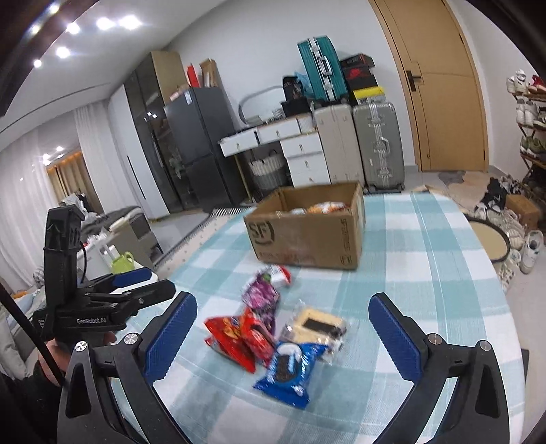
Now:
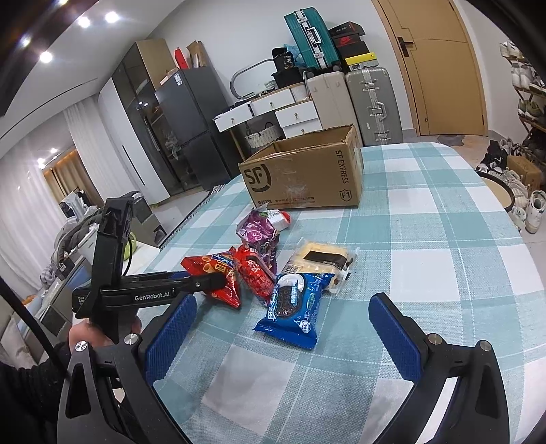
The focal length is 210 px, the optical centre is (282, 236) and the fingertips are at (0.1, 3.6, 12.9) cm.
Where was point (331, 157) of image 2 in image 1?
[335, 223]
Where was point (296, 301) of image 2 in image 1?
[293, 369]
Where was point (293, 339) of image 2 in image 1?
[288, 399]
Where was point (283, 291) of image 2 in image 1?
[282, 359]
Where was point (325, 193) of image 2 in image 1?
[326, 256]
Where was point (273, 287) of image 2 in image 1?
[272, 352]
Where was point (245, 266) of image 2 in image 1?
[250, 335]
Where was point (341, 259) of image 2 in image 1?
[335, 329]
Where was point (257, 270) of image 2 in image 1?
[260, 339]
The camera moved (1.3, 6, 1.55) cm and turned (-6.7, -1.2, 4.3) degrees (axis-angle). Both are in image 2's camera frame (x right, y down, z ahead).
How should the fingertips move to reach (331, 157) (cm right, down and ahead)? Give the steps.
Match in image 1: (335, 223)
Lens distortion: too large to triangulate
Depth by eye ≈ 30.2 cm
Right of the camera ≈ 7.5 cm
Down from the camera ≈ -12.2 cm
Offset = (right, down, depth) - fingertips = (7.5, -12.2, 30.2) - (0.1, 3.6, 12.9) = (7.4, -15.8, 17.3) cm
Between the fingers? no
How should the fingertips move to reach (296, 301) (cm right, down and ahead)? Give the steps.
Match in image 1: (293, 369)
Lens distortion: too large to triangulate
Depth by eye ≈ 20.6 cm
Right of the camera ≈ 1.4 cm
Down from the camera ≈ 6.6 cm
Offset = (right, down, depth) - fingertips = (1.4, 6.6, 20.6) - (0.1, 3.6, 12.9) = (1.3, 3.0, 7.7) cm
Between the fingers? no
